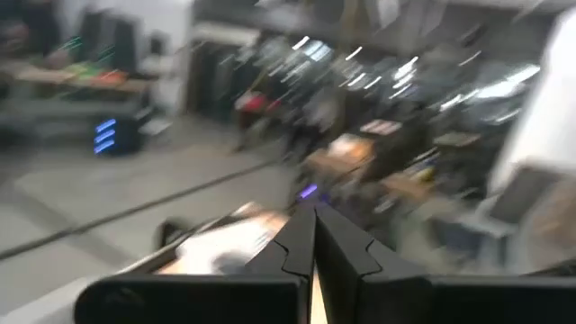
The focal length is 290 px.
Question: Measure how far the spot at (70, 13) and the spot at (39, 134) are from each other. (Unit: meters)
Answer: 1.36 m

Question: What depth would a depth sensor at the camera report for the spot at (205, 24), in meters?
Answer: 4.69 m

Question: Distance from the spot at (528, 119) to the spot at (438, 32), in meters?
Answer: 1.63 m

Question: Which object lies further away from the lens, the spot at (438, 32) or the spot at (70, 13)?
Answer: the spot at (438, 32)

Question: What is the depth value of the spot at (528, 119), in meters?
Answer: 3.71 m

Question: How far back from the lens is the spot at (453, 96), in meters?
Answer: 4.04 m

